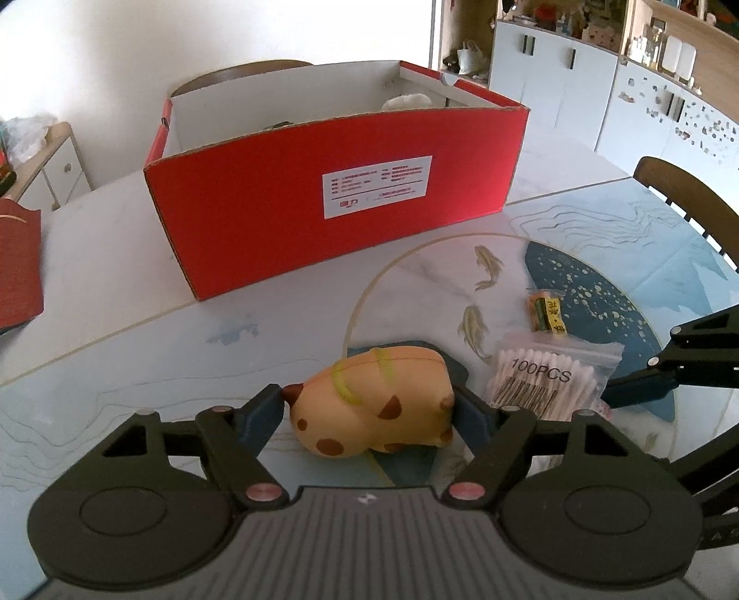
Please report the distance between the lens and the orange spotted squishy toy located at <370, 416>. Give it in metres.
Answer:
0.130 metres
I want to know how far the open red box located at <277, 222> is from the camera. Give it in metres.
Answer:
0.207 metres
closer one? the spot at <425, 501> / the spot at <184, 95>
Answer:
the spot at <425, 501>
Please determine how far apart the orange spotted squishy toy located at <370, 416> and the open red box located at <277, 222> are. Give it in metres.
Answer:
0.135 metres
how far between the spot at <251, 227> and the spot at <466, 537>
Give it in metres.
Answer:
0.196 metres
